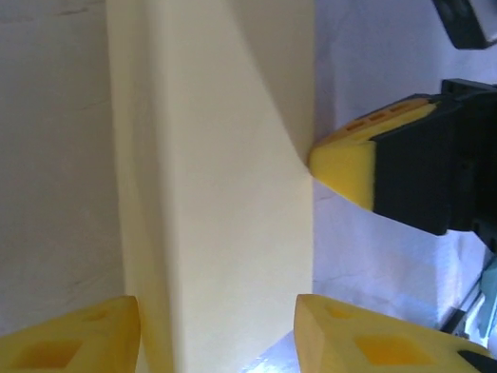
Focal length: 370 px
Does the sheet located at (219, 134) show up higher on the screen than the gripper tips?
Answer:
Yes.
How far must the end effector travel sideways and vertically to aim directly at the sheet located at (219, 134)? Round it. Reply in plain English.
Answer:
You'd go 0 centimeters to the right and 2 centimeters up.
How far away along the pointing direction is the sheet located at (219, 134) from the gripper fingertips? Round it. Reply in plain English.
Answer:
The sheet located at (219, 134) is 8 centimeters ahead.
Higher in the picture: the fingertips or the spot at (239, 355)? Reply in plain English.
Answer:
The fingertips are higher in the picture.
